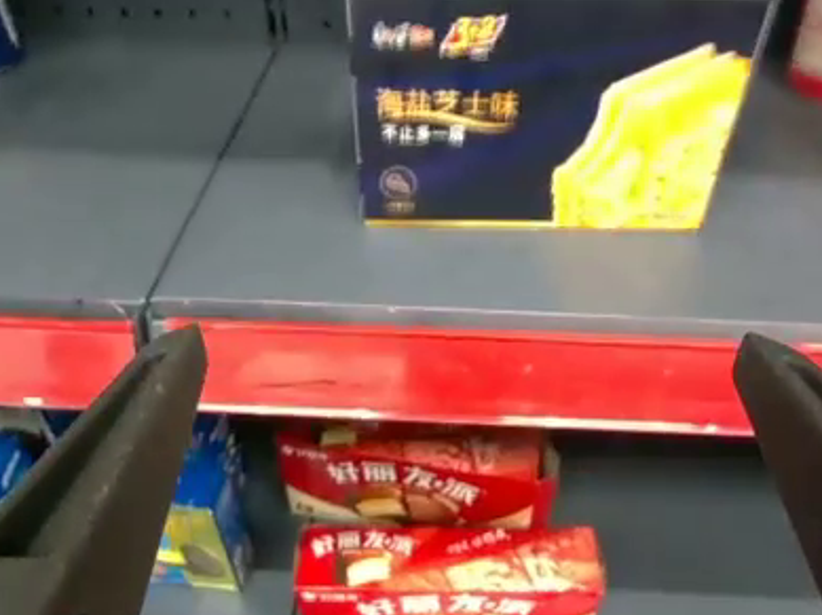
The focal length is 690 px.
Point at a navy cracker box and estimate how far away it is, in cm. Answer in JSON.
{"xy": [548, 100], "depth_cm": 27.3}
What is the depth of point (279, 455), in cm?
61.2
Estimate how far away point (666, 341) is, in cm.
27.2
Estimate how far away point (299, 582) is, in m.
0.509
